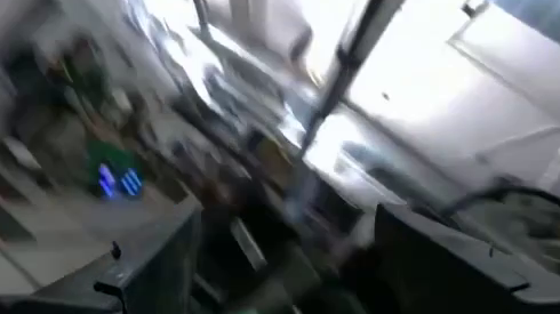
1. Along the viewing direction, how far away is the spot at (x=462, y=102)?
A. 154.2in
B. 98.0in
A.
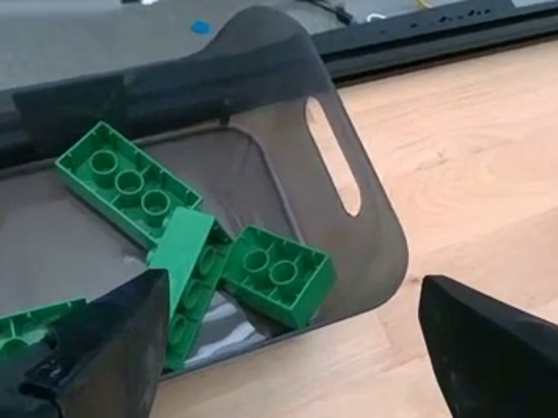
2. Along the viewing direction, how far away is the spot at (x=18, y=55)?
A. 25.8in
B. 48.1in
B.
